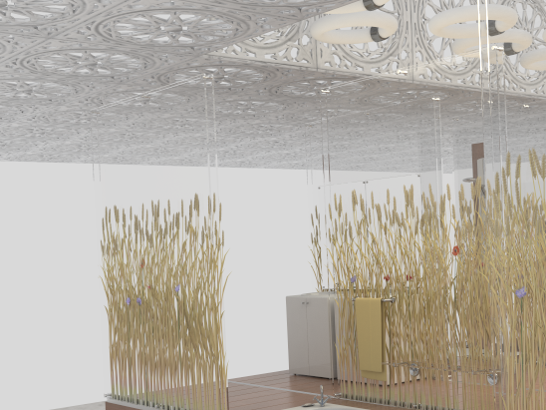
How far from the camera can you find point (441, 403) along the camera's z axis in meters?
6.47

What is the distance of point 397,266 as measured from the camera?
6822 mm

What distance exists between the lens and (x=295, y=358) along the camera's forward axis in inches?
347

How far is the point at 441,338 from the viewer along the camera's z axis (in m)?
6.48

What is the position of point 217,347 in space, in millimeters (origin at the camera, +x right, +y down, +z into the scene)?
(-413, 1065, 6546)

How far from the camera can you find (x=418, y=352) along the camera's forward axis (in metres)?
6.64

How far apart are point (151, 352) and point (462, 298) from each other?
8.53 feet

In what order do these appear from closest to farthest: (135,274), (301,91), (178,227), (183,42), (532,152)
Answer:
(532,152), (183,42), (178,227), (135,274), (301,91)

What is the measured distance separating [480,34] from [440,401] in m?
2.95

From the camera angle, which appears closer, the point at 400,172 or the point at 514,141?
the point at 514,141

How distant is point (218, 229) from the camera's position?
6630mm

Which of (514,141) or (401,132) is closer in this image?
(514,141)

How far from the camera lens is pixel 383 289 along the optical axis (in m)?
6.94

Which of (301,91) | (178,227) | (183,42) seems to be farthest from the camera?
(301,91)

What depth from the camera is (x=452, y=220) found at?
6.40m

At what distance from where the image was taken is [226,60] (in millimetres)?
7103

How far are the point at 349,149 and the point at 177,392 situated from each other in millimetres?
2397

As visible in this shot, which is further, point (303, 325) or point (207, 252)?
point (303, 325)

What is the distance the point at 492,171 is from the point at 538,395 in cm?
117

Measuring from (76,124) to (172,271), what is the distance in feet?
12.1

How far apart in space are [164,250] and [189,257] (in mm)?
359

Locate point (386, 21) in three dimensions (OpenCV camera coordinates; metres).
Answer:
(0.89, -1.44, 7.09)

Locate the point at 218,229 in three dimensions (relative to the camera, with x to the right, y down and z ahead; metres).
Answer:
(-0.41, 0.19, 6.63)
